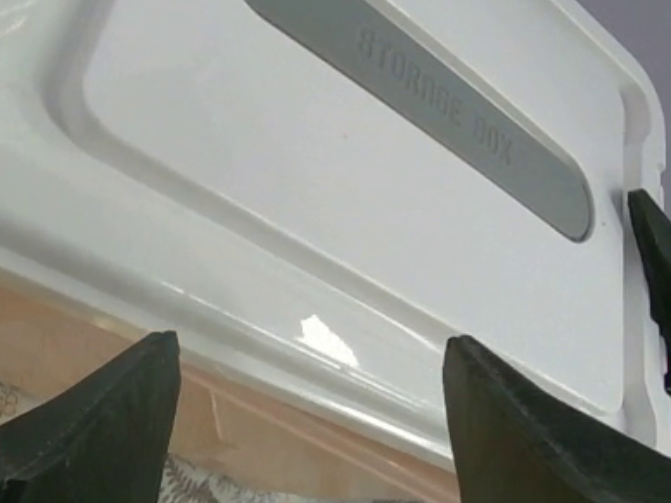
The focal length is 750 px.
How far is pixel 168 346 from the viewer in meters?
0.138

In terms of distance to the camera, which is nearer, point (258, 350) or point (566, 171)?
point (258, 350)

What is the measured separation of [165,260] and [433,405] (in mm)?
88

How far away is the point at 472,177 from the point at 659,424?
0.120m

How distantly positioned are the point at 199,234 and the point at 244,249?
0.50 inches

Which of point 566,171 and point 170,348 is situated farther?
point 566,171

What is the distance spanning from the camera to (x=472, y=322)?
0.230 meters

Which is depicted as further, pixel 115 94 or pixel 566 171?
pixel 566 171

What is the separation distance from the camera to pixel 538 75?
0.297 meters

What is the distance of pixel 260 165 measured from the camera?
0.192 m

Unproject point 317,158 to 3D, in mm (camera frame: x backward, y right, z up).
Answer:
(-207, -5, 26)

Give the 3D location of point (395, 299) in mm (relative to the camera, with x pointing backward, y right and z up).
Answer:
(-211, 17, -14)

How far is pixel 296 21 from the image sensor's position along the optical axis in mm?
218

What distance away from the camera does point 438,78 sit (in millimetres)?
255

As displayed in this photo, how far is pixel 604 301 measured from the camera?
28.5cm

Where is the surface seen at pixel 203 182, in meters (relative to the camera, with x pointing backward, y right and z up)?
(-0.177, -0.032, 0.016)

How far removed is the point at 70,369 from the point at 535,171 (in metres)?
0.184

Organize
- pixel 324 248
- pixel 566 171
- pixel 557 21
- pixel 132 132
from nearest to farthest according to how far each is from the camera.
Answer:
pixel 132 132
pixel 324 248
pixel 566 171
pixel 557 21

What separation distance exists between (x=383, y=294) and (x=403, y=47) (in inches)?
3.49

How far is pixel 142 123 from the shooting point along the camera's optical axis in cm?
17.1

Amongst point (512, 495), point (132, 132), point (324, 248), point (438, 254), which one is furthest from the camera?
point (438, 254)

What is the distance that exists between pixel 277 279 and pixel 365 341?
3.1 centimetres

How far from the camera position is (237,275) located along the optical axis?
7.06 inches
